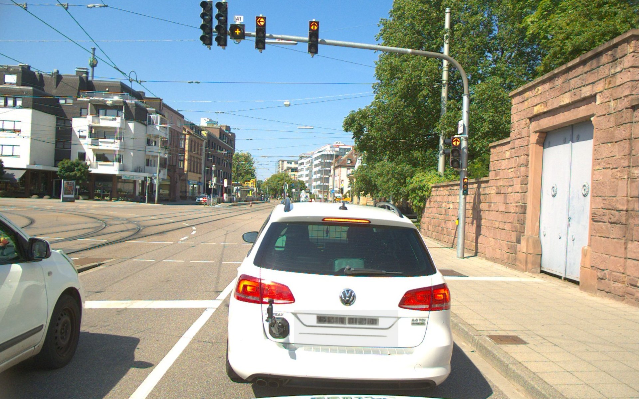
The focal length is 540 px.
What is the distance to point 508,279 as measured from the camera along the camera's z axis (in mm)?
10325

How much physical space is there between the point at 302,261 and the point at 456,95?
24.7 m

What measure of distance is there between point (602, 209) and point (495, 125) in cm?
1259

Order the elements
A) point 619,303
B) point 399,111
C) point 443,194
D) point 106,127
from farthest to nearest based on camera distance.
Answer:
1. point 106,127
2. point 399,111
3. point 443,194
4. point 619,303

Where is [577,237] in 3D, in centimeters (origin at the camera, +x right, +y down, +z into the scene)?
(472, 74, 1005)

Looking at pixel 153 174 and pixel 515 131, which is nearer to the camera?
pixel 515 131

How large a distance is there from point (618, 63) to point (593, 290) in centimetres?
349

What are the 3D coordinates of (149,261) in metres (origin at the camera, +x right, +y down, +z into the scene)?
(-3.93, 1.38, 12.04)

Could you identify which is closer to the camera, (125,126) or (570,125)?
(570,125)

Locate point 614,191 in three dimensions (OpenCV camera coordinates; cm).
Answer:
(449, -8, 834)

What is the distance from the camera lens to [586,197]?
9.79 meters

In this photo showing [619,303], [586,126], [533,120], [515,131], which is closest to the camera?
[619,303]

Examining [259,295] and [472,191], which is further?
[472,191]

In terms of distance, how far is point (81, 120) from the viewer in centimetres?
6967

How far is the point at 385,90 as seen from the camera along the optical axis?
2733cm

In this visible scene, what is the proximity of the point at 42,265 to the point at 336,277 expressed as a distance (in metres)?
2.45

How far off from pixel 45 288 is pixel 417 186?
62.3 ft

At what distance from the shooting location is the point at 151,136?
77.5m

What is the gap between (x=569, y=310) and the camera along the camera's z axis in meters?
7.17

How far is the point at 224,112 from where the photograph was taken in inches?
1082

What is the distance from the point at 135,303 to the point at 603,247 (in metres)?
7.20

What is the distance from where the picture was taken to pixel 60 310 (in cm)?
456

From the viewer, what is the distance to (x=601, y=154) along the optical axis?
8783 millimetres
